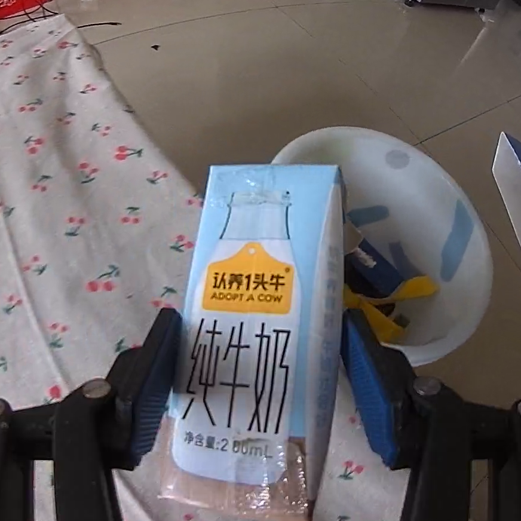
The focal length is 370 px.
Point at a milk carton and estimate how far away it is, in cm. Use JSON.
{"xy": [256, 379], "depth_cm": 9.5}
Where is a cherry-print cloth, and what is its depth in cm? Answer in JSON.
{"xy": [11, 168], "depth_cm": 19.4}
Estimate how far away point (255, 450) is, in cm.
8.6
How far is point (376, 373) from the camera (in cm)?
8.0
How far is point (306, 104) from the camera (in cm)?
75.2
